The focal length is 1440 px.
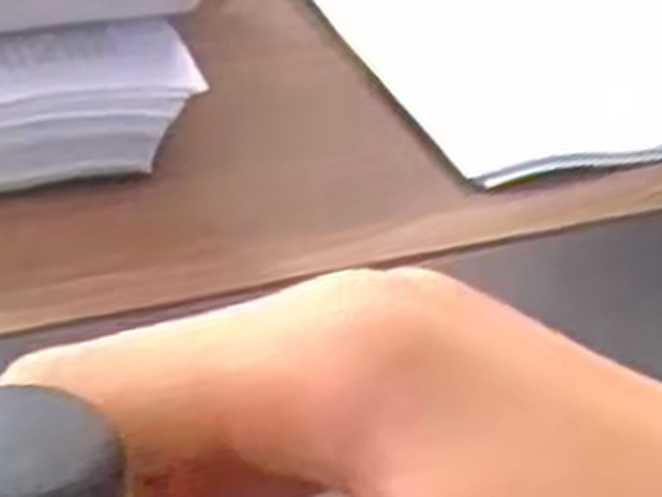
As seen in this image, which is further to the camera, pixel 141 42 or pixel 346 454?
pixel 141 42

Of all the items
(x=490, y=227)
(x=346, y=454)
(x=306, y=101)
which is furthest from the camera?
(x=306, y=101)

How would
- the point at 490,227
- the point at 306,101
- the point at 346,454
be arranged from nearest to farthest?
1. the point at 346,454
2. the point at 490,227
3. the point at 306,101

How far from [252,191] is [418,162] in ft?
0.26

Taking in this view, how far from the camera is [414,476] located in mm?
167

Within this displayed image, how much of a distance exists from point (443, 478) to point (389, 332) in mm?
19

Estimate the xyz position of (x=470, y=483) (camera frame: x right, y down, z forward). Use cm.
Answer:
(1.6, 2.7, 16.5)

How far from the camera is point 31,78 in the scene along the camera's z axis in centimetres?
65.8

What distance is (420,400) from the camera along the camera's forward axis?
16.9cm

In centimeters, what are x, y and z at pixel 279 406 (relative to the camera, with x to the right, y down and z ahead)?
(-0.6, 1.9, 17.5)

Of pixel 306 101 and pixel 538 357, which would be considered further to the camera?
pixel 306 101

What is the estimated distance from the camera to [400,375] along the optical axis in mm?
171

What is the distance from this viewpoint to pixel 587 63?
0.78m

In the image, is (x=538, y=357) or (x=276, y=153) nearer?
(x=538, y=357)

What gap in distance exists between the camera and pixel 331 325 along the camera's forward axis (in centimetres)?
17.5

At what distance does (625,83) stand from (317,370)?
0.61m

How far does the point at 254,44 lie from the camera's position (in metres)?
0.78

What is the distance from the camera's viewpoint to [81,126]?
2.110 ft

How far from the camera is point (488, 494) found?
164 millimetres

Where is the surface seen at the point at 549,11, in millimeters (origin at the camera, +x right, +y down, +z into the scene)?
(127, -137, 829)

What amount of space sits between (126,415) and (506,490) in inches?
1.95

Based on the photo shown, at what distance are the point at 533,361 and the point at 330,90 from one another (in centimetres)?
55.8

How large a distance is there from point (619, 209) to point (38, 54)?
0.900ft
